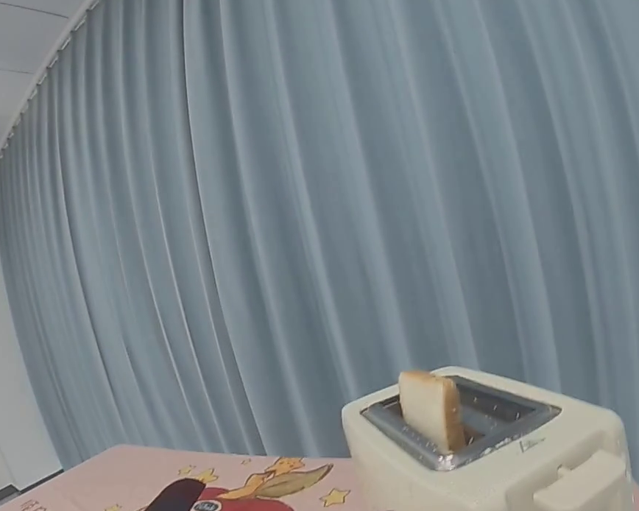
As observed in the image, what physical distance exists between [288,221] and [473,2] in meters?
0.804

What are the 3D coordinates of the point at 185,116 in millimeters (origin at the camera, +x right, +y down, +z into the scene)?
(-505, -512, 1431)

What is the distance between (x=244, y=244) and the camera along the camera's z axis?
1.327 metres

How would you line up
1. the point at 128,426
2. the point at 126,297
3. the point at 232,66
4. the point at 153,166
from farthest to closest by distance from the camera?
the point at 128,426 > the point at 126,297 > the point at 153,166 > the point at 232,66

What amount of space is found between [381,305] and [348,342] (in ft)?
0.545

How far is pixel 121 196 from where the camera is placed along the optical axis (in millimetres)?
1744

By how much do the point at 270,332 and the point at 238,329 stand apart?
0.372 ft

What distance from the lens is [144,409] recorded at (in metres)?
1.867

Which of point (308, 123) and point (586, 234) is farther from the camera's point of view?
point (308, 123)

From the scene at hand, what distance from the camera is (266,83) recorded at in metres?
1.226

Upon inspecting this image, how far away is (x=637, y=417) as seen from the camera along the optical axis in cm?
66.6

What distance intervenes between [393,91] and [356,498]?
0.945 meters

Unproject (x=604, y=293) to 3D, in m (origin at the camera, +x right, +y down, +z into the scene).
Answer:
(0.639, 0.068, 0.709)

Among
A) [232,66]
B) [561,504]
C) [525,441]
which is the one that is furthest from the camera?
[232,66]

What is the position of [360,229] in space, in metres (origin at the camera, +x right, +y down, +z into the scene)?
(0.109, -0.073, 1.058)

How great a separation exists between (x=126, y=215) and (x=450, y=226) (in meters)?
1.453

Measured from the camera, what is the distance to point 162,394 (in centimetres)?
173.9

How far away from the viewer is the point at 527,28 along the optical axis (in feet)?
2.538

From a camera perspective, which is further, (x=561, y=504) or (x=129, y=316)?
(x=129, y=316)

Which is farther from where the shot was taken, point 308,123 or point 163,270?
point 163,270

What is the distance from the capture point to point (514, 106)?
2.627 feet

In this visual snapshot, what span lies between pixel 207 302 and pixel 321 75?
33.51 inches

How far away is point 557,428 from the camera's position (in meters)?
0.171
